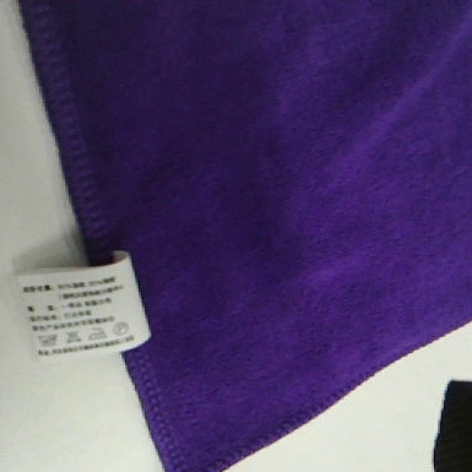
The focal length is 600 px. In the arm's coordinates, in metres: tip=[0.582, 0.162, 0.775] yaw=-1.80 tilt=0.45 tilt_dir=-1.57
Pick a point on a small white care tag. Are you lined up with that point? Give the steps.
Small white care tag: at (85, 312)
Spot straight below the gripper: (125, 350)
Gap right in the picture ≈ -0.010 m
Gap up in the picture ≈ 0.012 m
Picture right, in the arm's axes = (cos(yaw), sin(yaw)) = (cos(-1.80), sin(-1.80)) = (-0.227, -0.974)
Picture up, in the arm's axes = (-sin(yaw), cos(yaw)) = (0.974, -0.227)
Move = gap right × picture right + gap up × picture up = -0.010 × (-0.227, -0.974) + 0.012 × (0.974, -0.227) = (0.014, 0.007) m
Goal = tip + move = (0.582, 0.162) + (0.014, 0.007) = (0.596, 0.169) m
Length of the move = √(0.014² + 0.007²) = 0.016 m
Lined up (within 0.02 m)? 0.016 < 0.02, so yes
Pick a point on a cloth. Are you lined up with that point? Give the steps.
Cloth: at (327, 180)
Spot straight below the gripper: (125, 350)
Gap right in the picture ≈ 0.068 m
Gap up in the picture ≈ 0.040 m
Picture right, in the arm's axes = (cos(yaw), sin(yaw)) = (cos(-1.80), sin(-1.80)) = (-0.227, -0.974)
Picture up, in the arm's axes = (-sin(yaw), cos(yaw)) = (0.974, -0.227)
Move = gap right × picture right + gap up × picture up = 0.068 × (-0.227, -0.974) + 0.040 × (0.974, -0.227) = (0.024, -0.075) m
Goal = tip + move = (0.582, 0.162) + (0.024, -0.075) = (0.606, 0.087) m
Length of the move = √(0.024² + (-0.075)²) = 0.079 m
Lined up (within 0.02 m)? 0.079 ≥ 0.02, so no
